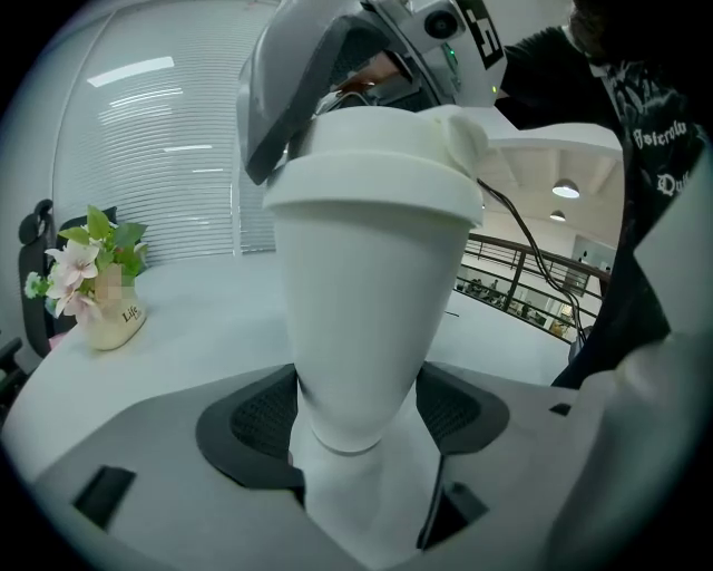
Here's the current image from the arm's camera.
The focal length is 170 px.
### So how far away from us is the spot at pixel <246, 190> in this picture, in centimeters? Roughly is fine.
58 cm

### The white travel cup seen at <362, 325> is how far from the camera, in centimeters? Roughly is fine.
5 cm

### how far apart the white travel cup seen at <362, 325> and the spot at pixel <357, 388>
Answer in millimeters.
33 mm

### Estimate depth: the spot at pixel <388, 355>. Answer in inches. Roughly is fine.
2 in

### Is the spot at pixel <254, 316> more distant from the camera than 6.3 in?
yep

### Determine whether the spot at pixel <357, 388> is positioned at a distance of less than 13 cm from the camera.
yep

